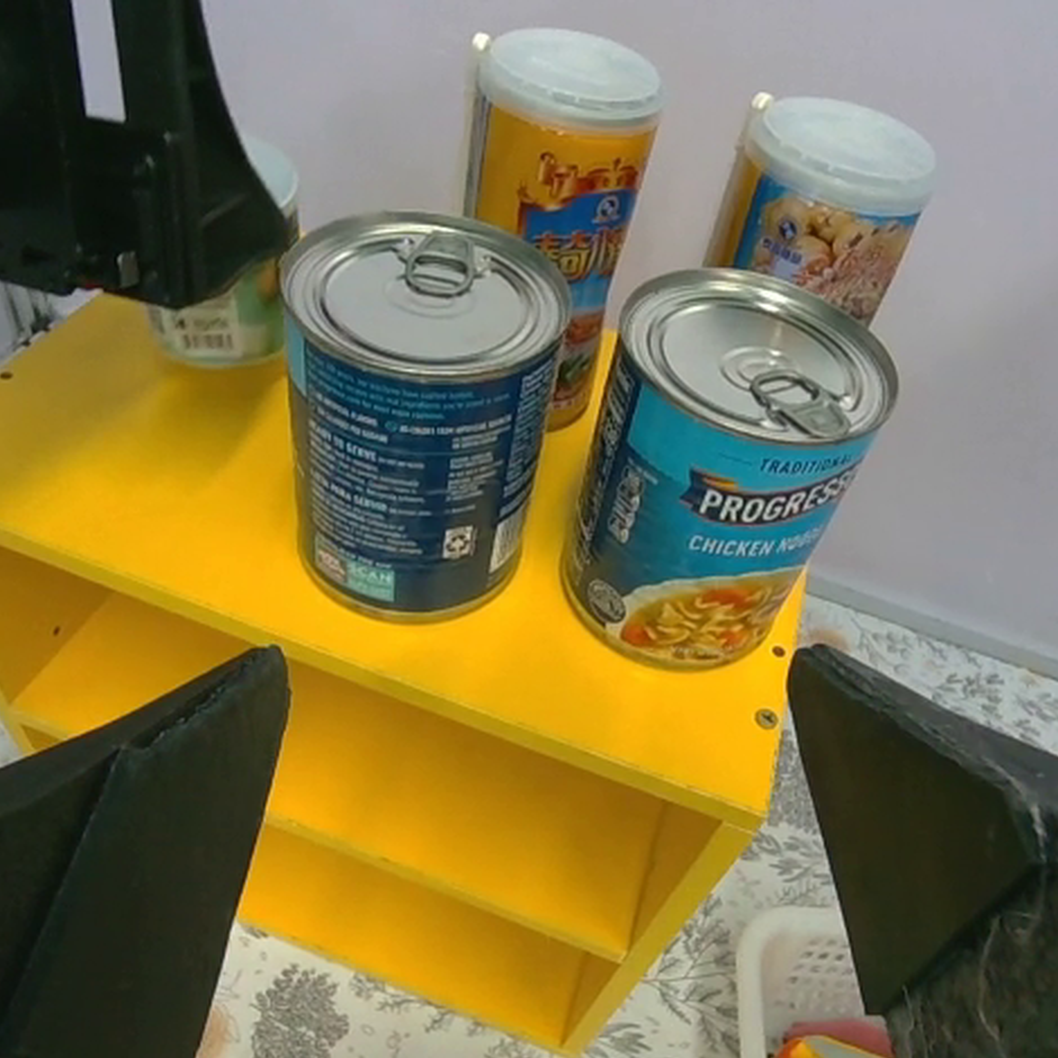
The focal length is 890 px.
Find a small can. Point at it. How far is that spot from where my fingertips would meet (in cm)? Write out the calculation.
Where the fingertips would meet: at (539, 660), depth: about 14.9 cm
Small can: at (748, 404), depth: about 25.4 cm
Forward = object depth - fingertip depth = 25.4 - 14.9 = 10.5 cm
Right of the fingertips: about 6.0 cm
Down from the fingertips: about -6.1 cm
Total distance = sqrt(forward^2 + right^2 + down^2) = sqrt(10.5^2 + 6.0^2 + (-6.1)^2) = 13.5 cm
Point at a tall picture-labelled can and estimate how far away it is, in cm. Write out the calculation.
Location: (834, 178)
Edges: (733, 165), (910, 232)
Apparent size = sqrt((910 - 733)^2 + (232 - 165)^2) = 189 px
True size: about 6.5 cm
Distance = focal length * true size / apparent size = 890 * 6.5 / 189 = 30.6 cm
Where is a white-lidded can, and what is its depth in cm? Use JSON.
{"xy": [232, 327], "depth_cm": 35.3}
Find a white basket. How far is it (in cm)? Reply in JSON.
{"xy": [793, 955], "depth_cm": 52.6}
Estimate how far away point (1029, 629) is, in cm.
82.9
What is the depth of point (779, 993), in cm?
54.9
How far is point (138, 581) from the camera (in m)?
0.310
